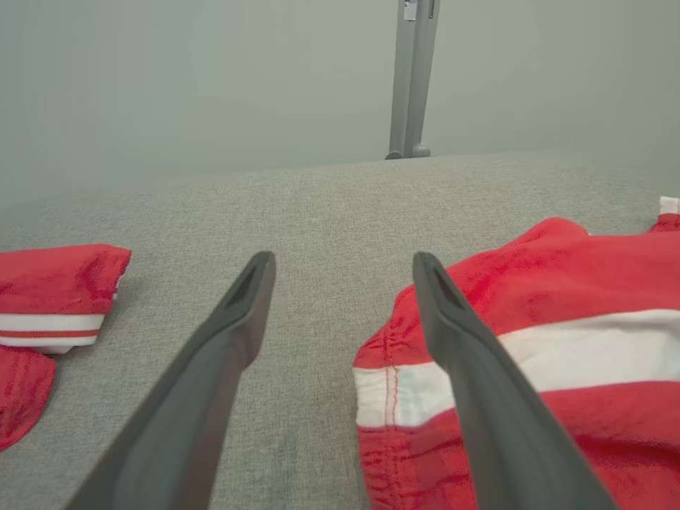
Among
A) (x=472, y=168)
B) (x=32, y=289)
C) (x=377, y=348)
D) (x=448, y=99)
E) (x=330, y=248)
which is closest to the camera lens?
(x=377, y=348)

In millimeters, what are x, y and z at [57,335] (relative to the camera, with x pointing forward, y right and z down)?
(177, -150, 43)

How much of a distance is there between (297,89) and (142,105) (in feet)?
0.867

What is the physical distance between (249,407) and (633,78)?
89.1cm

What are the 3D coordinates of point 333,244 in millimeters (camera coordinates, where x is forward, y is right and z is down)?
(260, -4, -9)

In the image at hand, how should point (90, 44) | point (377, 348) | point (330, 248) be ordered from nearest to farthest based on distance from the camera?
1. point (377, 348)
2. point (330, 248)
3. point (90, 44)

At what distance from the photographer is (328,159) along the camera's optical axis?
2.219 ft

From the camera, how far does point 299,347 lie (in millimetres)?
193

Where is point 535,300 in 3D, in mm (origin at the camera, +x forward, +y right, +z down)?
(150, 84, 20)

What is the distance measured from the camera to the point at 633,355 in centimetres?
12.7

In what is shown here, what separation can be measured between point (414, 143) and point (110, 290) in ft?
2.044

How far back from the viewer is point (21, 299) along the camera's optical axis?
169mm

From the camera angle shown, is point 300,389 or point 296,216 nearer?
point 300,389

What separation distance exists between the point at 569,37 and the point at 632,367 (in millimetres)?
698

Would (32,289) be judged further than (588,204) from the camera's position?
No

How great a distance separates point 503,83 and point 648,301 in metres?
0.629

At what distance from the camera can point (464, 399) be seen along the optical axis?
73mm

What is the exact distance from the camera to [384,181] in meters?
0.339

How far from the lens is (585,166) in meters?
0.355

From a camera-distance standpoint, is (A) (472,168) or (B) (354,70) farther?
(B) (354,70)

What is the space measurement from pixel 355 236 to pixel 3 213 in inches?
15.15

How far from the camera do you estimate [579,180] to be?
1.079 ft

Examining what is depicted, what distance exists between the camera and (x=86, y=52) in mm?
499
